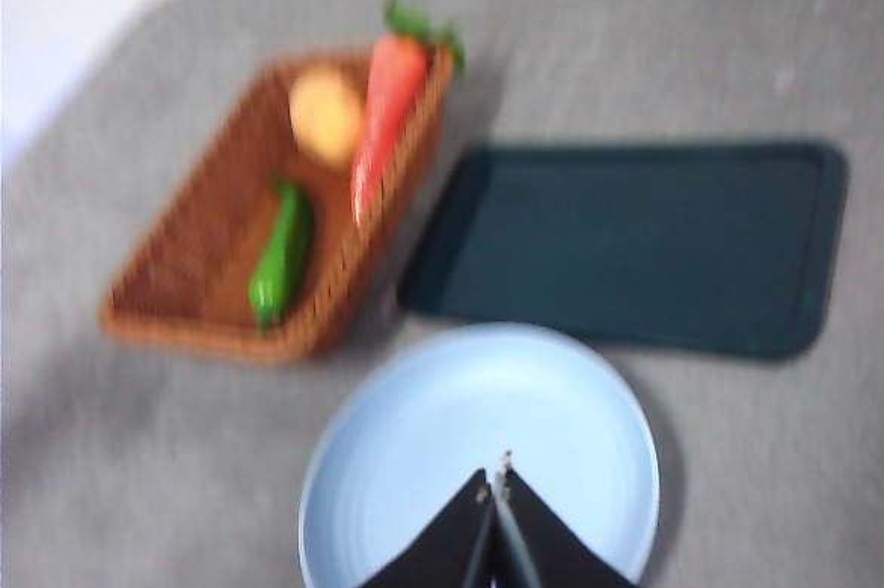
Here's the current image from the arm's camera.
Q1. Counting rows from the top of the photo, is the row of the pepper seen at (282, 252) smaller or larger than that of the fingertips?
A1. Smaller

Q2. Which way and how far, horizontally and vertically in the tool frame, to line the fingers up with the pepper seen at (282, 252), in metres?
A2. Left: 0.151m, then down: 0.035m

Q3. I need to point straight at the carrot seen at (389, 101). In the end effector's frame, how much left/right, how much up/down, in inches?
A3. Left: 2.9in, then up: 2.6in

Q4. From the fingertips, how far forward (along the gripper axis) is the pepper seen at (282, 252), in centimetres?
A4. 37.4cm

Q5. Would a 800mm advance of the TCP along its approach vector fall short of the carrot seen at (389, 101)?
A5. No

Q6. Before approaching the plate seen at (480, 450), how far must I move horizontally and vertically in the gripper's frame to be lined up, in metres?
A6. Left: 0.009m, then down: 0.123m

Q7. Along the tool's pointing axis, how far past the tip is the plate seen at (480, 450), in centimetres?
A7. 24.5cm

